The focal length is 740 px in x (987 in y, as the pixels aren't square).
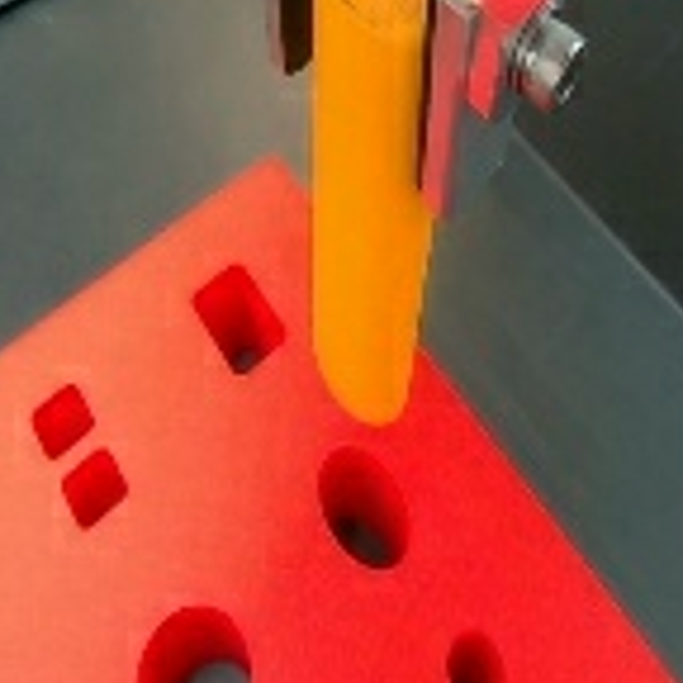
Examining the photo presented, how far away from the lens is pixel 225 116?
0.40m

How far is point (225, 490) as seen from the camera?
26.2 cm

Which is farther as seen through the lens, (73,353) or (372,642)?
(73,353)

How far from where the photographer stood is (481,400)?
1.098 ft

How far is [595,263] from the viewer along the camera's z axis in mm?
366

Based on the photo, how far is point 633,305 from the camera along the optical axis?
14.02 inches

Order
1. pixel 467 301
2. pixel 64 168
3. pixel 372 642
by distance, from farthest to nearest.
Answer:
pixel 64 168
pixel 467 301
pixel 372 642

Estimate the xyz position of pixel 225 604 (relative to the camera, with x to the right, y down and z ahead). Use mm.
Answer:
(-38, 64, 246)

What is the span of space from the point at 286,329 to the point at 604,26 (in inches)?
7.25

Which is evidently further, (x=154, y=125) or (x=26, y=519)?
(x=154, y=125)

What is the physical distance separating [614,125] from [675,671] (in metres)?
0.18

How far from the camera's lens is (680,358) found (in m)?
0.34

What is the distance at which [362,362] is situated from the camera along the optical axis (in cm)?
18.9

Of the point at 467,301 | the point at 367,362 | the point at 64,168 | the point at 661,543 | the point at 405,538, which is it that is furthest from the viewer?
the point at 64,168

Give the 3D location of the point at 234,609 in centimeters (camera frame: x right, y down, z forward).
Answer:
(-3.4, 6.5, 24.6)

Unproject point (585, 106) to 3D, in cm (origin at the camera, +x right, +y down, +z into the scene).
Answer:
(12.1, -8.7, 36.0)

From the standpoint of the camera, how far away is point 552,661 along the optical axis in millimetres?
241

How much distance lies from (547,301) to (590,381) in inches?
1.43

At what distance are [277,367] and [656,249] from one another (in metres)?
0.20

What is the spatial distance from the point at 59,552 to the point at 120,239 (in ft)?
0.49

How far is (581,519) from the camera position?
31.3 centimetres

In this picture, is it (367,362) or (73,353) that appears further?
(73,353)

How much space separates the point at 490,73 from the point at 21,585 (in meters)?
0.21
